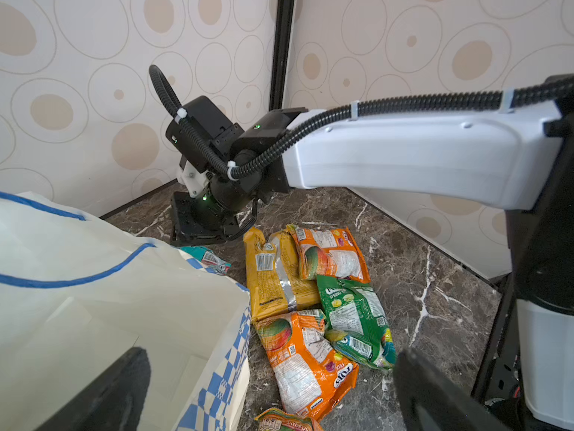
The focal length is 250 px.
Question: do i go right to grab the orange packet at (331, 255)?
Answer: yes

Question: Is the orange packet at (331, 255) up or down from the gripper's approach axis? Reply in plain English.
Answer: In the end effector's frame, pointing straight at the orange packet at (331, 255) requires the gripper to move down.

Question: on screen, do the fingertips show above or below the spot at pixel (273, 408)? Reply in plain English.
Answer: In the picture, the fingertips are above the spot at pixel (273, 408).

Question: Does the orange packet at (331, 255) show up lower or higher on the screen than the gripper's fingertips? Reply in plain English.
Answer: The orange packet at (331, 255) is higher in the photo.

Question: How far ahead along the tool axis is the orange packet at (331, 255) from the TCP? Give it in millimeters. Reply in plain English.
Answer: The axial distance from the jaws to the orange packet at (331, 255) is 347 mm.

